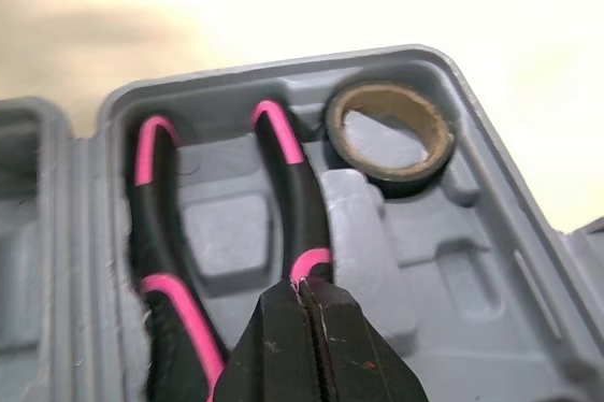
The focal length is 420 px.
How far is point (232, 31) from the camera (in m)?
0.168
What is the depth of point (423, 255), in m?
0.117
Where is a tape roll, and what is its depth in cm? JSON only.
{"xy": [389, 134], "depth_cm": 13.4}
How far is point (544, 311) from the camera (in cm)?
10.8
